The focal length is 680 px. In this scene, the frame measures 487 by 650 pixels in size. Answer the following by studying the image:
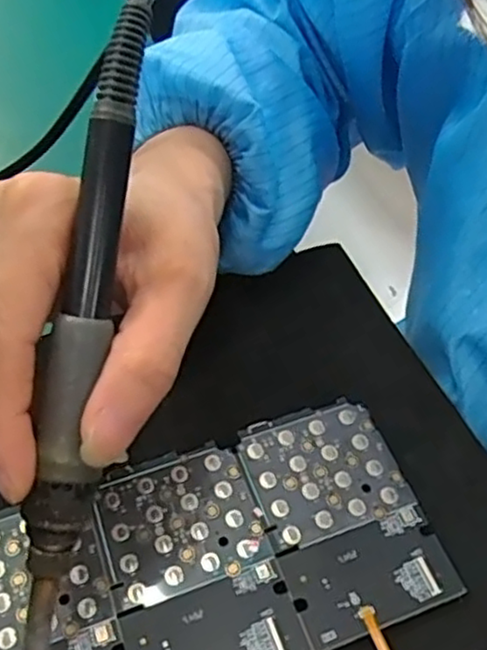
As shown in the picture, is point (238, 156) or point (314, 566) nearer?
point (314, 566)

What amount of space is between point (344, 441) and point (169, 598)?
0.085 meters

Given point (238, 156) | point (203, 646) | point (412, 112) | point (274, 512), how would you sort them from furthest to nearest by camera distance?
point (412, 112)
point (238, 156)
point (274, 512)
point (203, 646)

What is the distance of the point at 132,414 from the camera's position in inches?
7.22

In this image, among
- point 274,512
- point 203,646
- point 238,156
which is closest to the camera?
point 203,646

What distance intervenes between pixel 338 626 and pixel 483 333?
0.372ft

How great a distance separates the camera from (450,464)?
0.266 m

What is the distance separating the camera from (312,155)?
0.995 feet

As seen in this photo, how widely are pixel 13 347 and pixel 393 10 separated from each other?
0.715 feet

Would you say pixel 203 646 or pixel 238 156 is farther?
pixel 238 156

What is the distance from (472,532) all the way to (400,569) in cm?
3.1

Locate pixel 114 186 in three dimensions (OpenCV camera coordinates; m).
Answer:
(-0.035, -0.038, 0.182)

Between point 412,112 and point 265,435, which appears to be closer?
point 265,435

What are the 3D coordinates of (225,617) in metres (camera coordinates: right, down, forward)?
(-0.006, 0.095, 0.227)

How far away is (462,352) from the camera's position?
0.867ft

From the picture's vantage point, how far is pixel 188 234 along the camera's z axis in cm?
21.2

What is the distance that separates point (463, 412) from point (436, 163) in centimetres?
10.3

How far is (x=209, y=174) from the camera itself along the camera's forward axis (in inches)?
10.02

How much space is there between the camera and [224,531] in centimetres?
24.2

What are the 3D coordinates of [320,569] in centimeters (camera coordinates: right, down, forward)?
(2.6, 8.3, 23.7)

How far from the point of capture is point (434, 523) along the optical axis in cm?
24.9

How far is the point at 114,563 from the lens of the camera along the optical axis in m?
0.234

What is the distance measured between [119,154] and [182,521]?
0.132m
